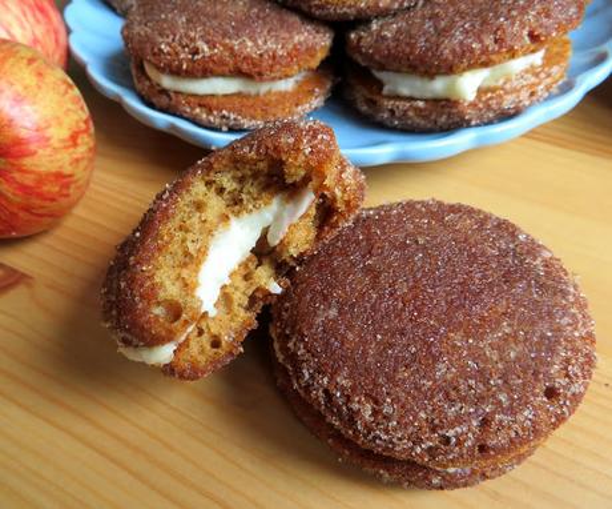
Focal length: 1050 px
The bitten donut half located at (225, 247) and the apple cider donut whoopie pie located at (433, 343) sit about 57 mm from each other.
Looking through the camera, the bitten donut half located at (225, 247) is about 251 mm away.
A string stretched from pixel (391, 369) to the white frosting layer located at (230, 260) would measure 51 mm.
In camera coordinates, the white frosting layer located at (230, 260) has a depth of 251 mm.
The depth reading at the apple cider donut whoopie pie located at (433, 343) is 227 mm.
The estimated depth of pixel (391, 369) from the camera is 225 mm.
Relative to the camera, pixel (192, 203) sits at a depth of 247 mm.
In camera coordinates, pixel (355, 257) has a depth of 246 mm.
